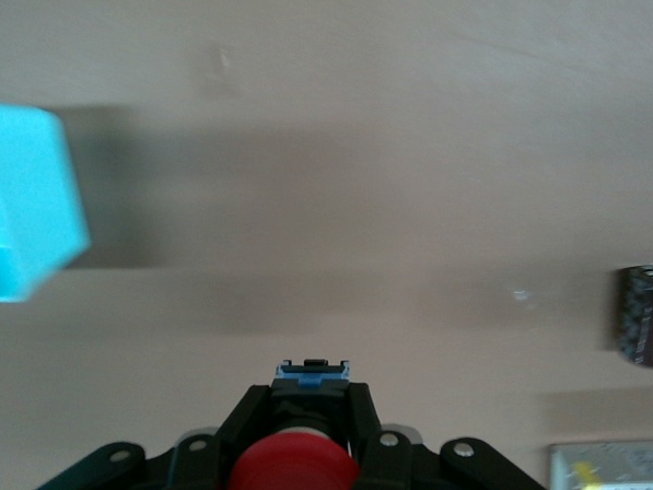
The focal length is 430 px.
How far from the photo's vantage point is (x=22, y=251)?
9.48 inches

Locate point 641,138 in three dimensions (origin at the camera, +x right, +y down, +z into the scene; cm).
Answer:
(18.8, -6.4, 24.8)

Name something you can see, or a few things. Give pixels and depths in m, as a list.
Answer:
- red button [290,474]: 0.099 m

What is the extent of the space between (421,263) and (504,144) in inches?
3.56

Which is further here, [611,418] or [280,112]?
[611,418]

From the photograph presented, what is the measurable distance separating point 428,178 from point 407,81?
60mm

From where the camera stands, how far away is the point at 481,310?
29.2cm

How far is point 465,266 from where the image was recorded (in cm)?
28.3

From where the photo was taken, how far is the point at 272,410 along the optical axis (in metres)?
0.140

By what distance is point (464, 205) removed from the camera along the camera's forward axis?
10.61 inches

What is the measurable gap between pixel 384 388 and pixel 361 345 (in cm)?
4.2

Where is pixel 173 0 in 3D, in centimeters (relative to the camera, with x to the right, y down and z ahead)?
(-8.8, -14.1, 24.5)

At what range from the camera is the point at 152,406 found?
343mm

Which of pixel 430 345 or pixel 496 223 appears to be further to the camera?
pixel 430 345

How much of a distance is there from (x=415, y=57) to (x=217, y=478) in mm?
233

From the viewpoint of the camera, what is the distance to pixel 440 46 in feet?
0.790

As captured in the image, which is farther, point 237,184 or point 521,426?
point 521,426

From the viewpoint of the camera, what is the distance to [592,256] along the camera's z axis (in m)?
0.274
